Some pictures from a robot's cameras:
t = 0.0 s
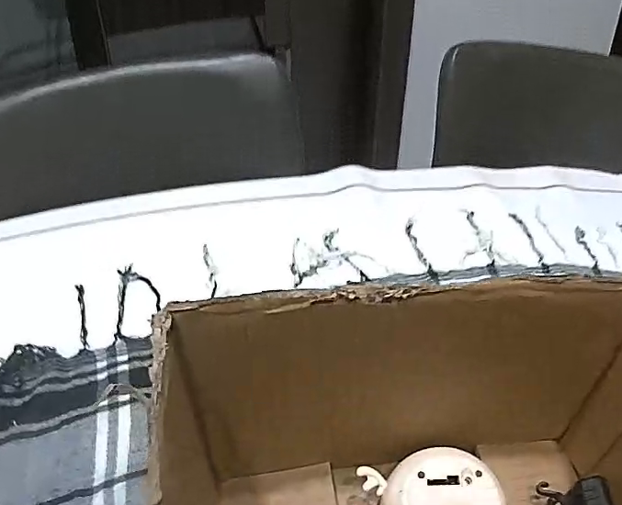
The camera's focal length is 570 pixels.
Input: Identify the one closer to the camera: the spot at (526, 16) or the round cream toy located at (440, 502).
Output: Closer: the round cream toy located at (440, 502)
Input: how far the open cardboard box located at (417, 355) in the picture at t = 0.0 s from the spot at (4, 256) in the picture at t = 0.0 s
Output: Just about 41.1 centimeters.
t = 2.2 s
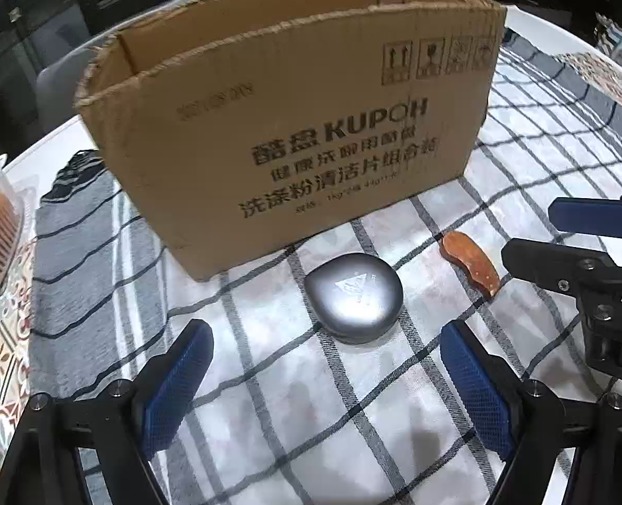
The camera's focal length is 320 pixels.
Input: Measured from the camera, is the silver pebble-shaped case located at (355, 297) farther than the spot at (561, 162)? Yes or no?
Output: No.
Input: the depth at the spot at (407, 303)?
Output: It's 19.3 centimeters away.
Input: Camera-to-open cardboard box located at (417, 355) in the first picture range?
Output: It's about 25.0 centimeters away.
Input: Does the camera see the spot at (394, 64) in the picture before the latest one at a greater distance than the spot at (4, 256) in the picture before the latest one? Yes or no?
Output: Yes.
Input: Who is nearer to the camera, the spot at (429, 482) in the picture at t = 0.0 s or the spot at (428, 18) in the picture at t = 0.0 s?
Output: I'd say the spot at (429, 482) in the picture at t = 0.0 s.
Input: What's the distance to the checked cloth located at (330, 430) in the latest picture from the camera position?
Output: Estimated at 15.9 centimeters.
